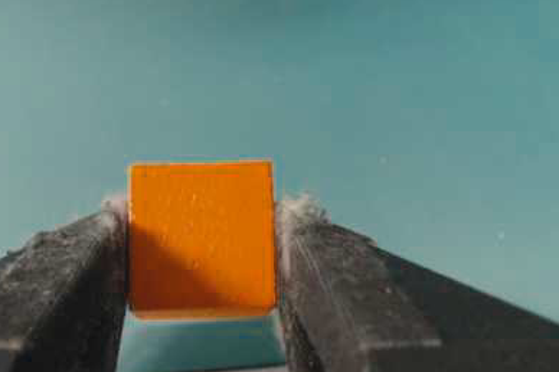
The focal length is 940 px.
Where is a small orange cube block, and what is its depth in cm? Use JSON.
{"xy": [202, 217], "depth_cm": 14.0}
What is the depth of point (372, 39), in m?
0.329
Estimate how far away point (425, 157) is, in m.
0.326
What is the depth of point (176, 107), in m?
0.332
